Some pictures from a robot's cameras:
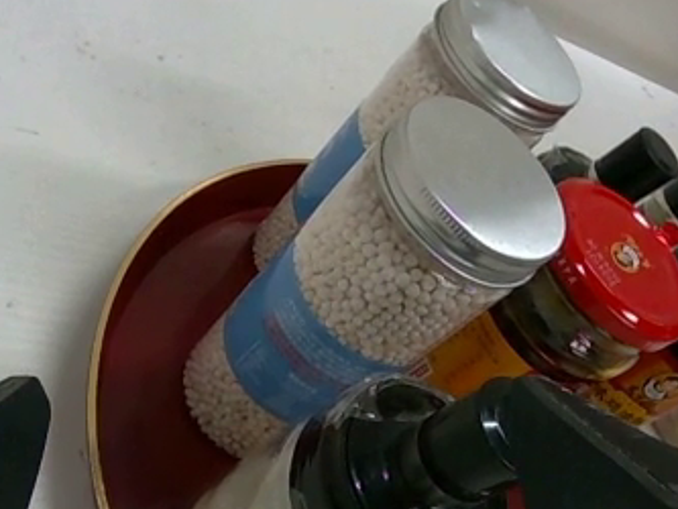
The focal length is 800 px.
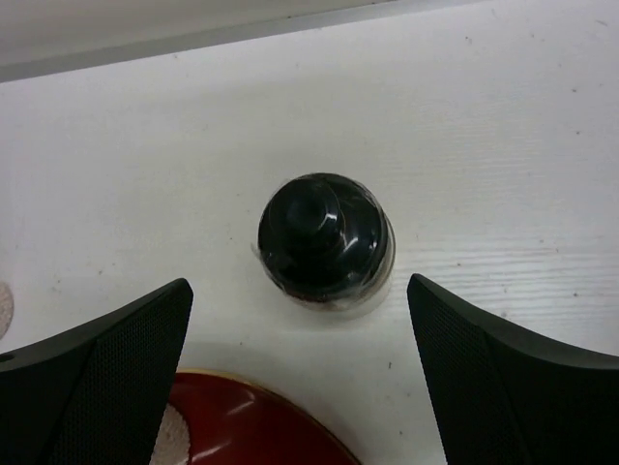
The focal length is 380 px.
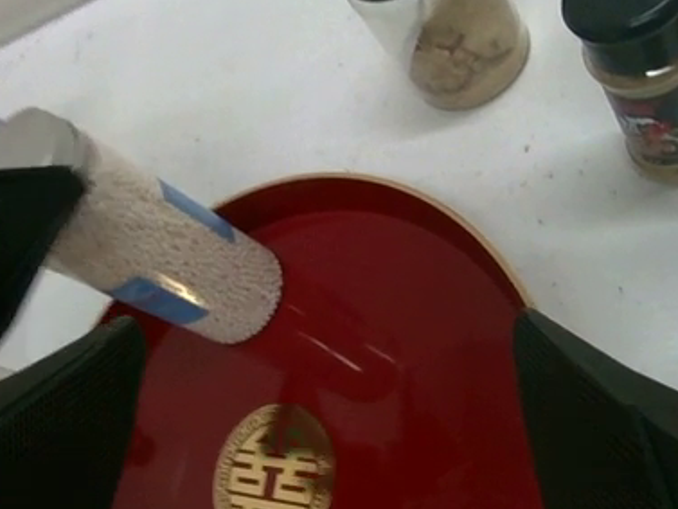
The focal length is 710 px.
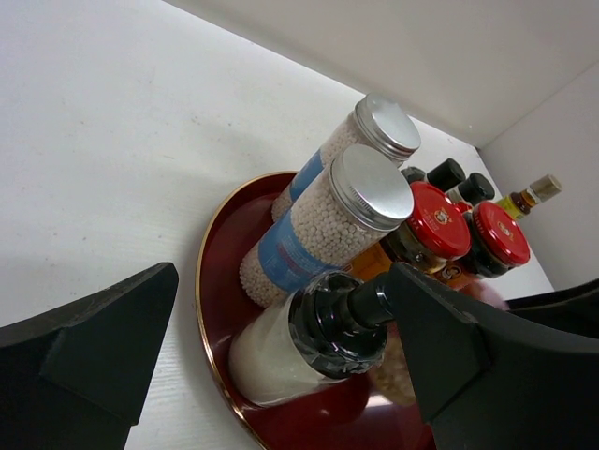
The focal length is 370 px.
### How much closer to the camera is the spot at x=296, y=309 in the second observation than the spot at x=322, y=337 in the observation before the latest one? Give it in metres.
0.089 meters

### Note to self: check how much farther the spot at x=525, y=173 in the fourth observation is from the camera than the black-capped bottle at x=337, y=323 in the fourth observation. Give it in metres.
around 0.612 meters

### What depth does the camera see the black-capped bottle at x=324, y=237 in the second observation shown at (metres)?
around 0.136 meters

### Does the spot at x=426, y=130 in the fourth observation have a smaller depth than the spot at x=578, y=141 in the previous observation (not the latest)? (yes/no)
no

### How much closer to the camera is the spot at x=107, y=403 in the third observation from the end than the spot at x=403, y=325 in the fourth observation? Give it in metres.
0.043 meters

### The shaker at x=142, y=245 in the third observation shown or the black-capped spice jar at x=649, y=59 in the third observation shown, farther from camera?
the shaker

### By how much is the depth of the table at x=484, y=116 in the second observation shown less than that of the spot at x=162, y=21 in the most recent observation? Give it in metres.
0.179 meters

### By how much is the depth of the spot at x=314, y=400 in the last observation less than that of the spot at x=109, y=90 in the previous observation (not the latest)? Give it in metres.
0.276 meters

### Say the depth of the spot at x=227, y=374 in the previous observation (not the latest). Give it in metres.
around 0.380 meters

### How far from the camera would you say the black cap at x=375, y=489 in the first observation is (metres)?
around 0.188 meters

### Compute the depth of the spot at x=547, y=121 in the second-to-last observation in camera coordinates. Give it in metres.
around 0.337 meters

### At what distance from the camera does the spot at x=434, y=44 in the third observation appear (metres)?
around 0.324 meters

